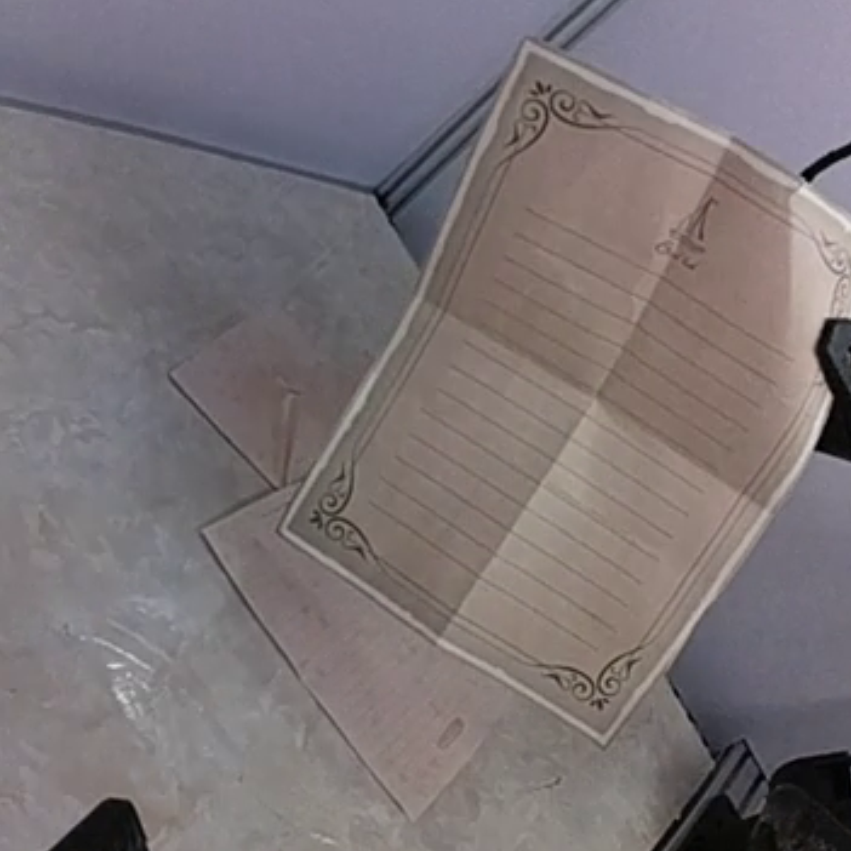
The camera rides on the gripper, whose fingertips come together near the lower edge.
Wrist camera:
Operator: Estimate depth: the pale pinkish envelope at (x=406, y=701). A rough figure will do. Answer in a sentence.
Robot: The pale pinkish envelope at (x=406, y=701) is at a depth of 0.51 m.
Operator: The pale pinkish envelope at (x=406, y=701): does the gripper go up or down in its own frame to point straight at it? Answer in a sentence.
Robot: To aim directly at the pale pinkish envelope at (x=406, y=701), the end effector must shift, in its own frame, down.
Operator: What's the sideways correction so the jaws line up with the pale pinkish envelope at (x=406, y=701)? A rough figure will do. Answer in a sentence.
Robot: Measured sideways from the fingers, the position of the pale pinkish envelope at (x=406, y=701) is 0.02 m left.
